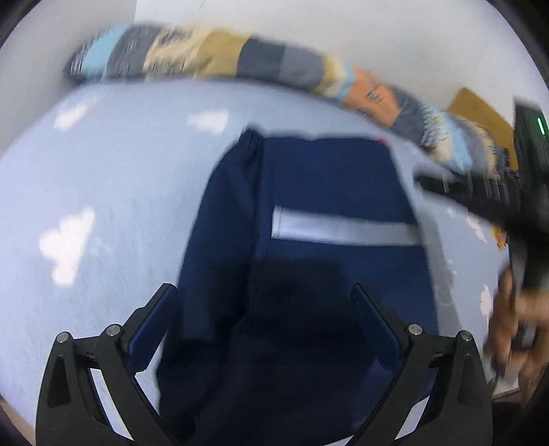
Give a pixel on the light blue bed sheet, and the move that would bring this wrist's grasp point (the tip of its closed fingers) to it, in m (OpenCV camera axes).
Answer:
(130, 192), offset (-0.166, -0.074, 0.093)

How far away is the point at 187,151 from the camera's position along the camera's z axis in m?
0.280

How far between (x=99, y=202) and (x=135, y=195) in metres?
0.053

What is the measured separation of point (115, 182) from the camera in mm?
226

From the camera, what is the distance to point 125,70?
371 mm

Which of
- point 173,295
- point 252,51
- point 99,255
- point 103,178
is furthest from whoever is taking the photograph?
point 252,51

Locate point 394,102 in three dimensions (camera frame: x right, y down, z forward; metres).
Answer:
(0.387, -0.360, 0.463)

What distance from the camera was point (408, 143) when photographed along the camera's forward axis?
520 mm

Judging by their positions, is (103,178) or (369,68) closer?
(103,178)

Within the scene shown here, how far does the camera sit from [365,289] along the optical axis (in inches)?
3.59

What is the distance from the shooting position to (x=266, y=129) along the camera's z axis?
1.163 ft

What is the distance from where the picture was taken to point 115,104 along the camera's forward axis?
335mm

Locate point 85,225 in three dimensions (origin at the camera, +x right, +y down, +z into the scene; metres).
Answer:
(-0.212, 0.001, 0.186)

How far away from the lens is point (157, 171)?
24.9cm

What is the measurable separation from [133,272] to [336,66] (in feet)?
2.086

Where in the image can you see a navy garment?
[329,192]

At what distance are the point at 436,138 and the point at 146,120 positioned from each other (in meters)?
0.802

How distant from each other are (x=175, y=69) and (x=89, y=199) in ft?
1.418

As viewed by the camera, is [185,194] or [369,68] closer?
[185,194]
